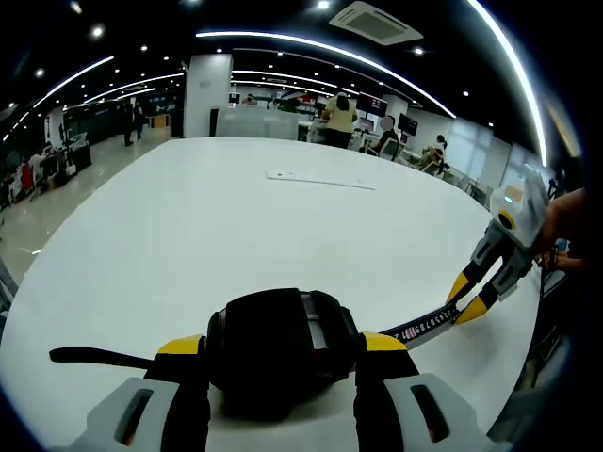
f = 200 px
- the spot at (x=316, y=107) depth: 5280 mm
- range to the spot at (x=391, y=282): 225 mm
- which farther the spot at (x=220, y=225) or the spot at (x=195, y=279): The spot at (x=220, y=225)
- the spot at (x=151, y=169) distance from lens: 417 mm
- distance from camera to the spot at (x=415, y=187): 670 mm
- the spot at (x=256, y=111) depth: 918 mm
